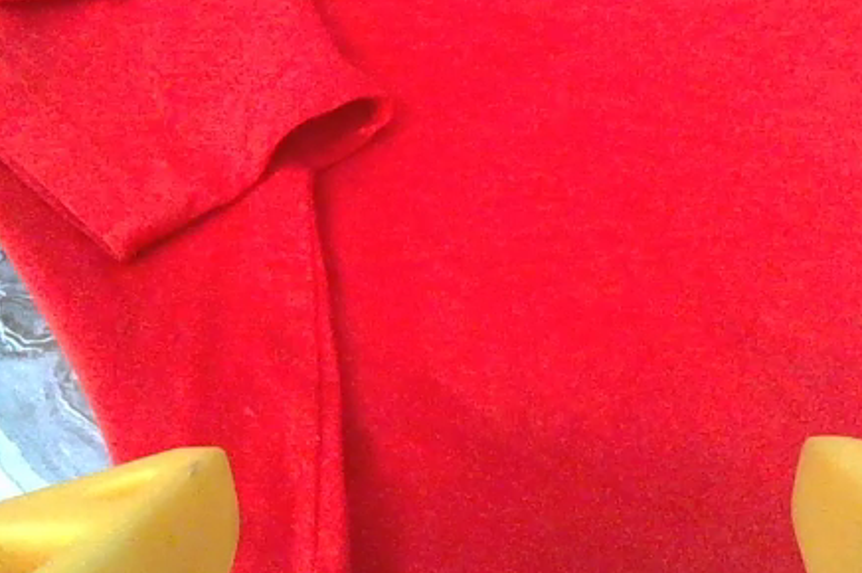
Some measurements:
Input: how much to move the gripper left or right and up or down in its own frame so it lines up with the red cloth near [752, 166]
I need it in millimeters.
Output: Right by 82 mm; down by 32 mm
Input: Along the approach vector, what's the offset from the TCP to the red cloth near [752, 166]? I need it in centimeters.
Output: Approximately 16.9 cm
